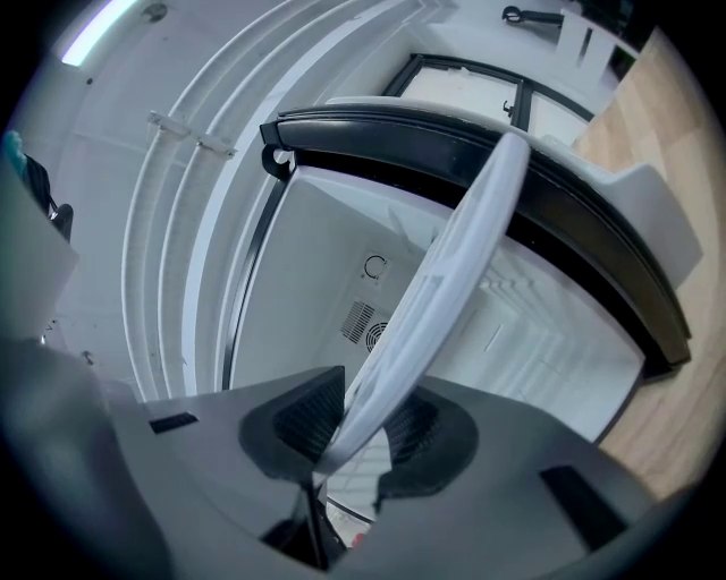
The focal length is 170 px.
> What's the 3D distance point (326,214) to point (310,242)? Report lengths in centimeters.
About 4.2 centimeters.
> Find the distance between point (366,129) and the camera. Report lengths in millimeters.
Somewhere near 84 millimeters.
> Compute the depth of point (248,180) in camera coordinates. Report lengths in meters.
It's about 0.712 meters away.
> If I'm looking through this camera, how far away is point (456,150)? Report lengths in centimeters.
That's 6.8 centimeters.
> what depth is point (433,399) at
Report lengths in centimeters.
Maybe 6.3 centimeters.
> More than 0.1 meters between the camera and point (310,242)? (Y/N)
Y
